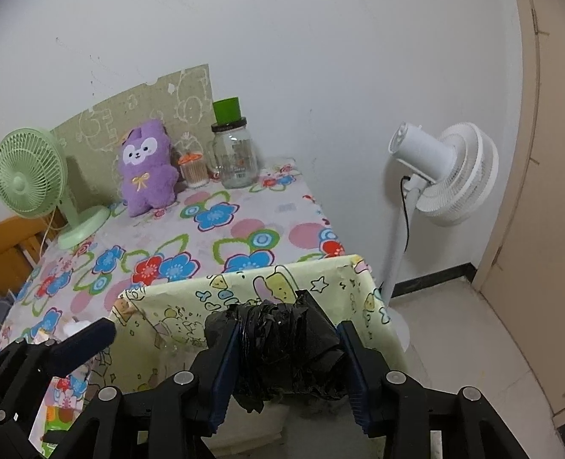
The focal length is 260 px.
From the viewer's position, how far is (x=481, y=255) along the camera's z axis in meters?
1.006

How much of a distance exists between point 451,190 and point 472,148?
0.382ft

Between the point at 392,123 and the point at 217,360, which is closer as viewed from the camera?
the point at 217,360

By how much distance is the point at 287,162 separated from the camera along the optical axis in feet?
2.057

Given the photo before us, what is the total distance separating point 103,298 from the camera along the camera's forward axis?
0.319 meters

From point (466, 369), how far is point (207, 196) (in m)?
1.105

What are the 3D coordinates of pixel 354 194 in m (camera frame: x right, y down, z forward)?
(0.214, -0.106, 0.760)

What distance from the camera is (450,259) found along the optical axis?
1.022m

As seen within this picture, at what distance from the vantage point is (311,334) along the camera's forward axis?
10.1 centimetres

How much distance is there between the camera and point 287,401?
17.2 centimetres

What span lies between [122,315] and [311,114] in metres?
0.604

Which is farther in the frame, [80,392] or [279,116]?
[279,116]

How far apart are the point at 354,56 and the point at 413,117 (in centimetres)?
24.8

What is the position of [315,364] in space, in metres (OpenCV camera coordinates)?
(0.013, 0.052, 0.092)

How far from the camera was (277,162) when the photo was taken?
636 millimetres

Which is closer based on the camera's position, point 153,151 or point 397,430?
point 397,430

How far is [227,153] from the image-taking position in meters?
0.495

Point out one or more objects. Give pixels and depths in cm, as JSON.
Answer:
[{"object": "crumpled black plastic bag", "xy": [286, 353], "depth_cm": 9.9}, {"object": "white pedestal fan", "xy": [444, 170], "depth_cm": 52.5}]
